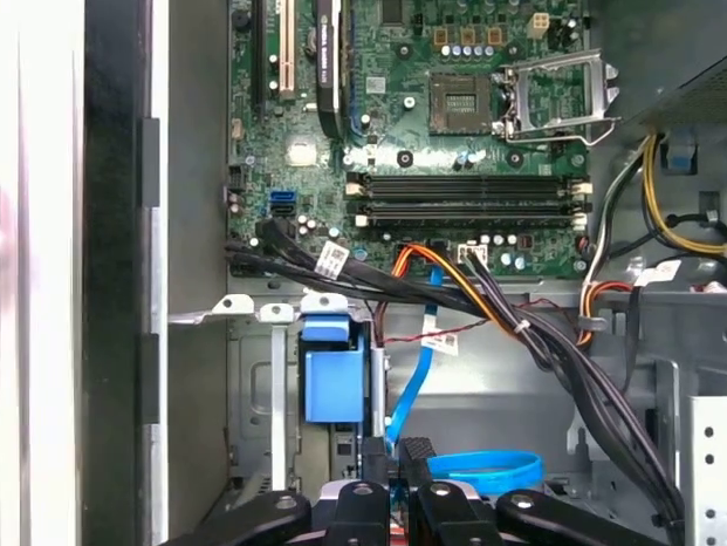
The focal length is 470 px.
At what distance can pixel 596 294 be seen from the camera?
0.294m

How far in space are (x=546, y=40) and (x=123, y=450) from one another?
1.129ft

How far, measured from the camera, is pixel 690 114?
0.272 meters

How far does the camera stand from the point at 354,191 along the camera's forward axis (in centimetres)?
29.7

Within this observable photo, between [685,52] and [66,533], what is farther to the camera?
[66,533]

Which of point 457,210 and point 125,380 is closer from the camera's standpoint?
point 125,380

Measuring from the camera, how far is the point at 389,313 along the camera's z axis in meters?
0.327

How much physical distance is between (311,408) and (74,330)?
25.0 centimetres

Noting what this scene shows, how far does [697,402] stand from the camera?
168 millimetres

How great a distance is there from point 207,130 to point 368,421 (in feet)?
0.628

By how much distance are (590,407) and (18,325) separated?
37.8 cm

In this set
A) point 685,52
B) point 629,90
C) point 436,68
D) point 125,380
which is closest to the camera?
point 125,380

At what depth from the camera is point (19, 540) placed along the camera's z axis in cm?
32.8

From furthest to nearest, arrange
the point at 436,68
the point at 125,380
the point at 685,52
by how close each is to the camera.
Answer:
the point at 436,68 → the point at 685,52 → the point at 125,380

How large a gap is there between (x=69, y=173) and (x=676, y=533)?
416 millimetres

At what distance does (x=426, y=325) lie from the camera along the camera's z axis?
26.7cm

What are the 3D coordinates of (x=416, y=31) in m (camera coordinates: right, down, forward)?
(0.036, -0.166, 0.320)

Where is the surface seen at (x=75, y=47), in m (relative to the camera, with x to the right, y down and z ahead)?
(-0.210, -0.164, 0.338)

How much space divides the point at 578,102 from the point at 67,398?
1.363 ft

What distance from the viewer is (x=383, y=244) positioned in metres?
0.312

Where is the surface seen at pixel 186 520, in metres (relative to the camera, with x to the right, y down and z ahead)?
(-0.088, 0.123, 0.226)

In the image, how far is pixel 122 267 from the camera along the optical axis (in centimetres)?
15.7

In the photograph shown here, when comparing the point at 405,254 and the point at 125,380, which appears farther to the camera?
the point at 405,254
